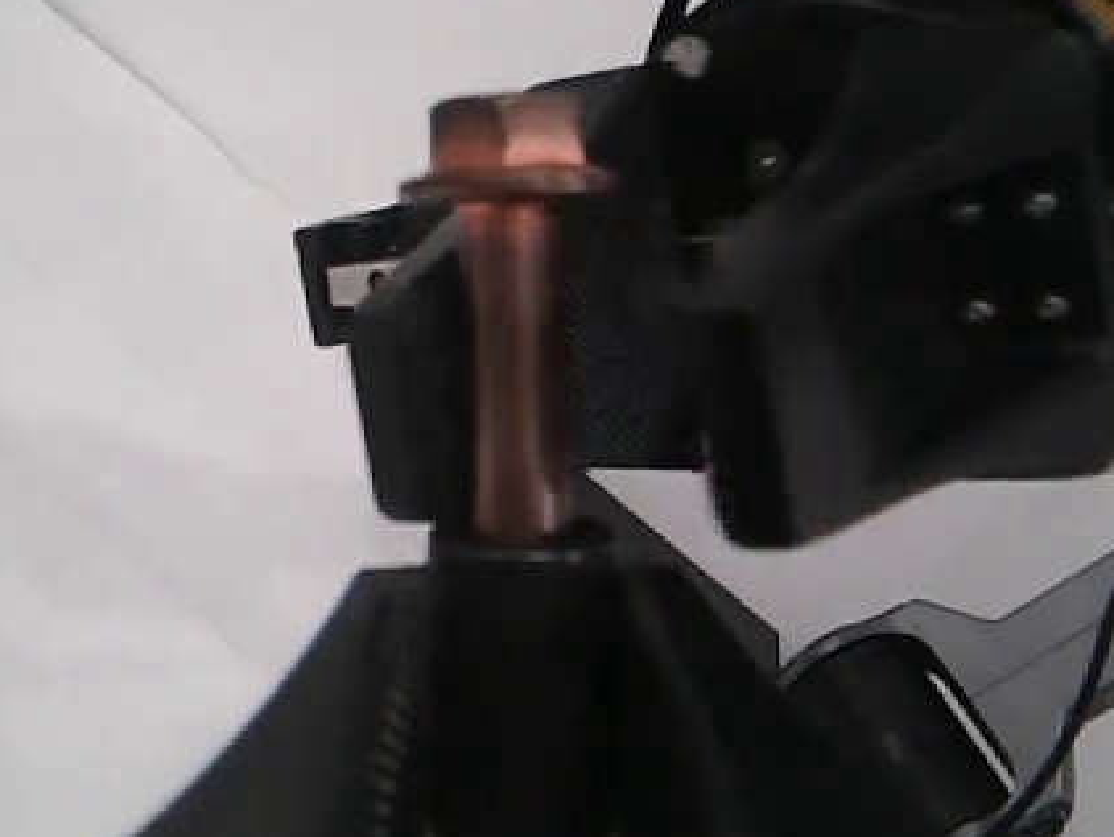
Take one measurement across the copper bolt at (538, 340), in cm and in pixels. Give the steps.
Physical size: about 3.5 cm
Edge pixels: (502, 95), (564, 513)
Apparent size = sqrt((564 - 502)^2 + (513 - 95)^2) = 423 px
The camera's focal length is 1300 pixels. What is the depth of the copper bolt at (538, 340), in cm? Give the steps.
Depth = focal length * physical size / apparent size = 1300 * 3.5 / 423 = 10.8 cm
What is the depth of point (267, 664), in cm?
51.4
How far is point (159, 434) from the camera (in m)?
0.58
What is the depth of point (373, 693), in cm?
9.1
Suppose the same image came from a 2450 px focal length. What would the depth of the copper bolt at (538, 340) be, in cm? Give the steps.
Depth = focal length * physical size / apparent size = 2450 * 3.5 / 423 = 20.3 cm
